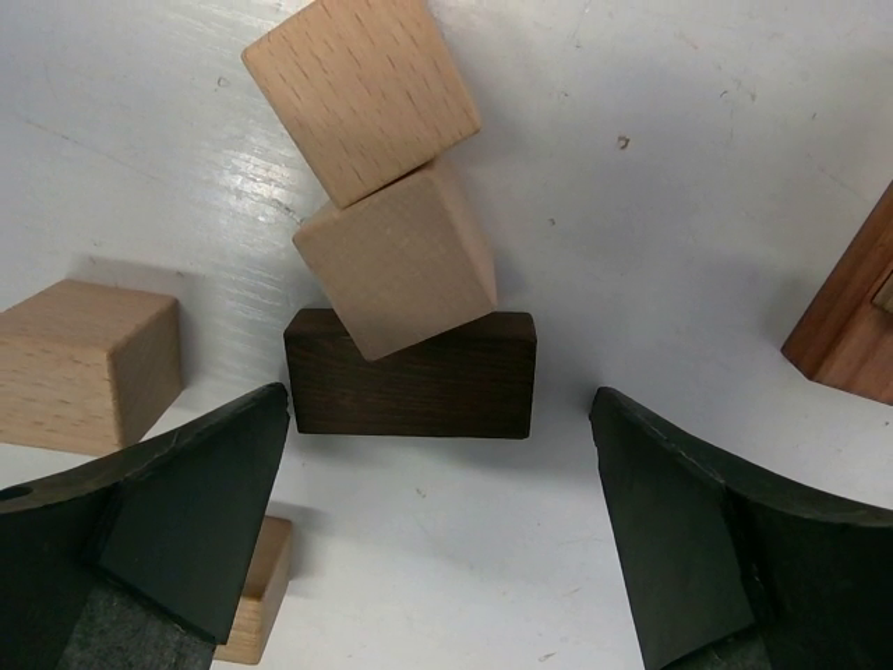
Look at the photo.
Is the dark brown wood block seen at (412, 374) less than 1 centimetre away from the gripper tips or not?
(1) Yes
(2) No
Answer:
2
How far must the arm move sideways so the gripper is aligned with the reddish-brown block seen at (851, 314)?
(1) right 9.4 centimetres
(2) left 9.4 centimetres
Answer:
1
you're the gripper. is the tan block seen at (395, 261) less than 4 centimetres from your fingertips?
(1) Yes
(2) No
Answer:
2
